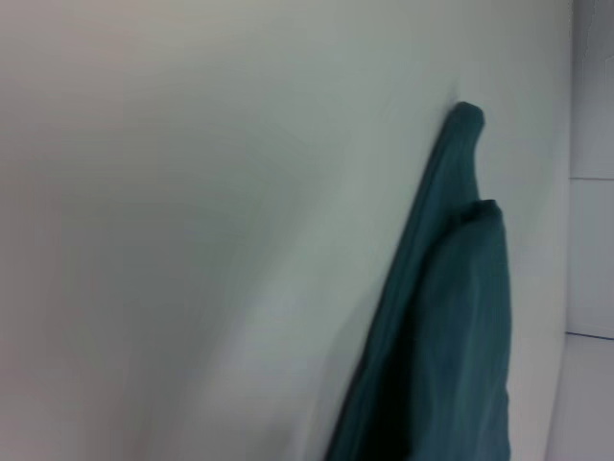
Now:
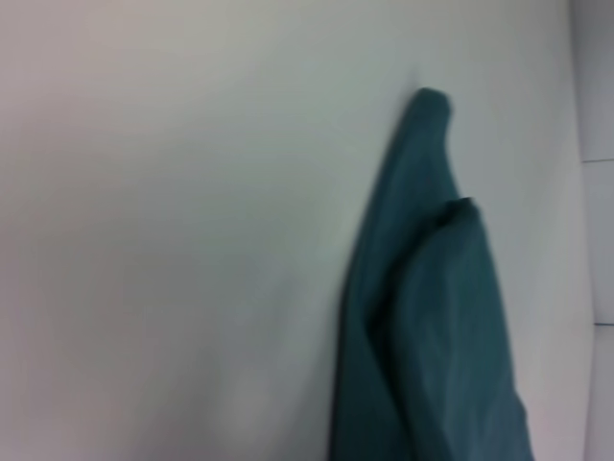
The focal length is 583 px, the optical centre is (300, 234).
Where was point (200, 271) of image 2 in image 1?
[312, 232]
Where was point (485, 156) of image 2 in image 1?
[498, 165]
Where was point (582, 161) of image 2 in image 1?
[570, 178]
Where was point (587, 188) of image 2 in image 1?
[572, 205]
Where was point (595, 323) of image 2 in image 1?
[566, 332]
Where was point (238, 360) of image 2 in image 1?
[326, 306]
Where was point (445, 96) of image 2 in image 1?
[479, 111]
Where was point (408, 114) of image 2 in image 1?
[449, 123]
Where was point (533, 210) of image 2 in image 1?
[528, 219]
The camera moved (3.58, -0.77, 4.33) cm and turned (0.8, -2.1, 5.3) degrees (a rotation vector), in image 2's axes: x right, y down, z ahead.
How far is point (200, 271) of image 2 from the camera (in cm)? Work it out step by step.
In image 1: (312, 232)
Lens distortion: small
Corrected for the turn = (312, 232) rotated by (-0.8, 2.1, -5.3) degrees = (334, 238)
Parallax in x = 334 − 200 = 134 px
Pixels from centre = 334 − 300 = 34 px
Depth = (focal length × move right − pixels from centre × move ahead) / parallax = (583 × 3.58 − 34 × 4.33) / 134 = (2087.14 − 147.22) / 134 = 1939.92 / 134 = 14.5 cm
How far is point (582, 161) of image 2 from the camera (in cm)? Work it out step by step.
In image 1: (570, 178)
Lens distortion: small
Corrected for the turn = (570, 178) rotated by (-0.8, 2.1, -5.3) degrees = (590, 159)
Parallax in x = 590 − 582 = 8 px, too small to triangulate
Depth by eye ≈ 93.6 cm
